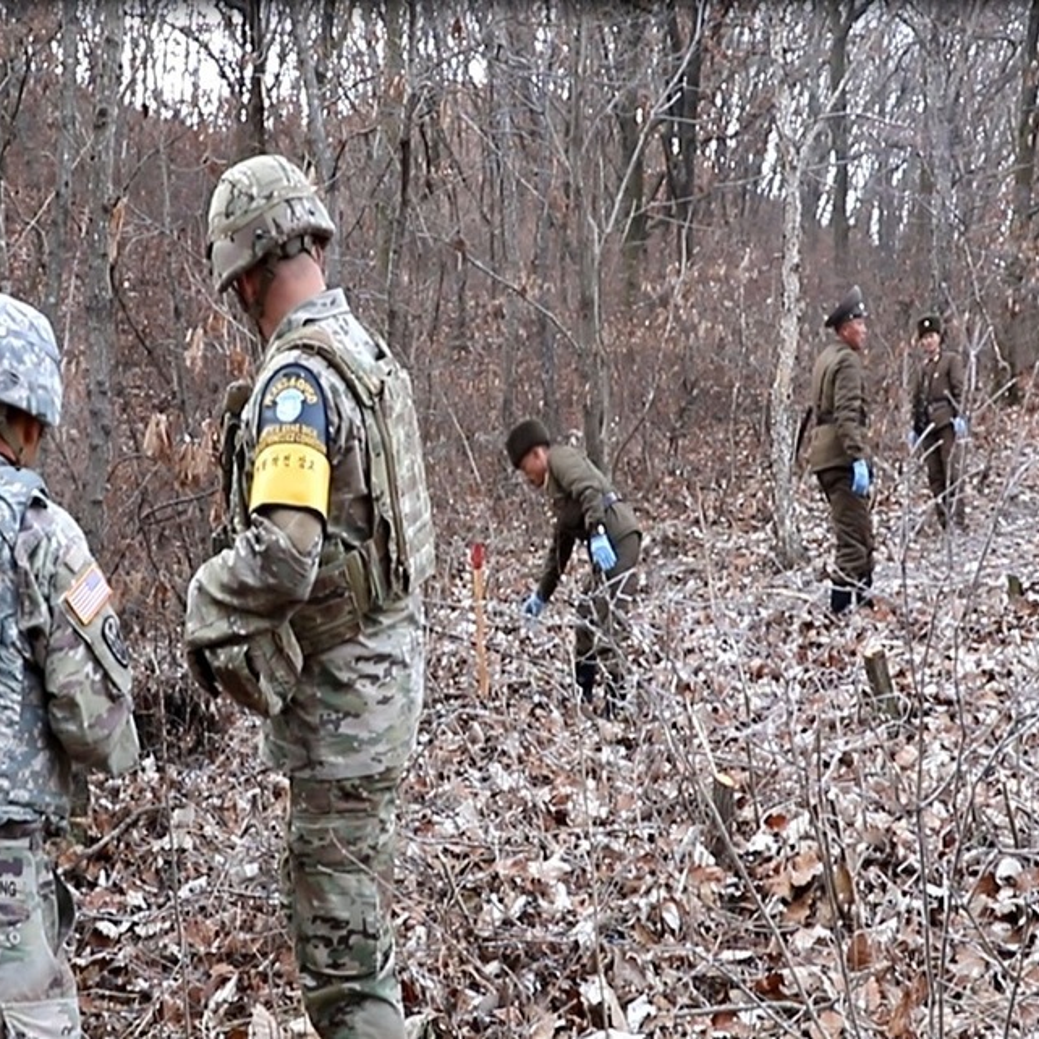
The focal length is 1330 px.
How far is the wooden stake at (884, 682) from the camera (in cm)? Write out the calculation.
Opposite edges: (871, 649), (891, 718)
Actual size: about 27.9 cm
Size in the image = sqrt((891 - 871)^2 + (718 - 649)^2) = 72 px
Distance from the camera = focal length * actual size / size in the image = 1330 * 27.9 / 72 = 515.4 cm
